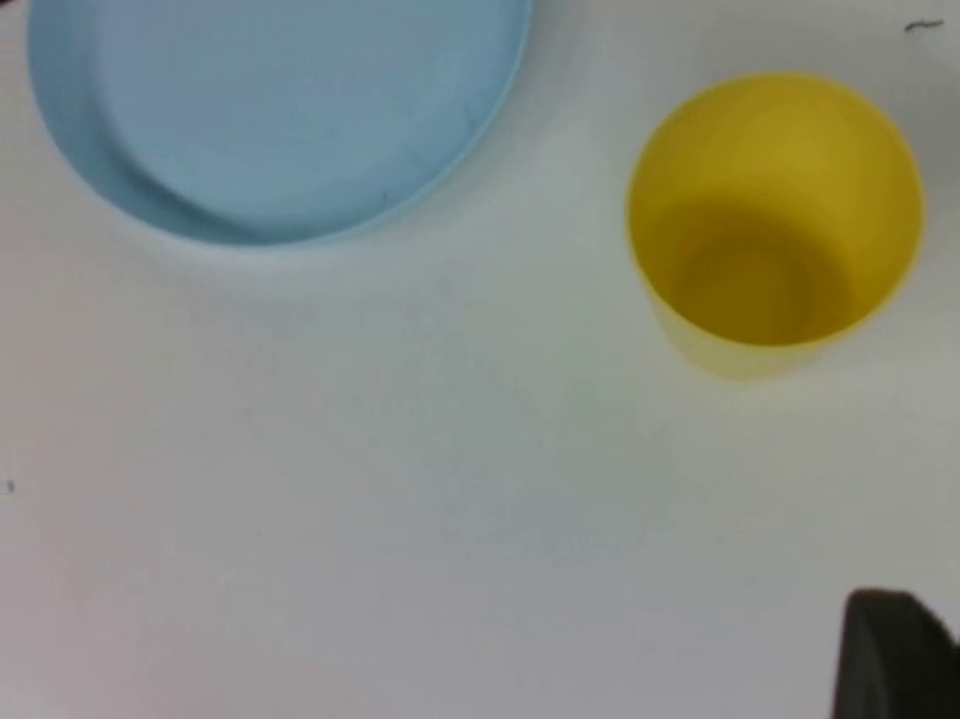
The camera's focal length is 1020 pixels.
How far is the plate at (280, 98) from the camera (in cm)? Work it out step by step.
Real size ≈ 17.6 cm
Opposite edges: (38, 103), (502, 103)
Apparent size = 502 − 38 = 464 px
Depth = focal length × real size ÷ apparent size = 1020 × 17.6 ÷ 464 = 38.7 cm
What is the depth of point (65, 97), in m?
0.40
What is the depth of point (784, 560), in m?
0.35
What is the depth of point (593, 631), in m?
0.35
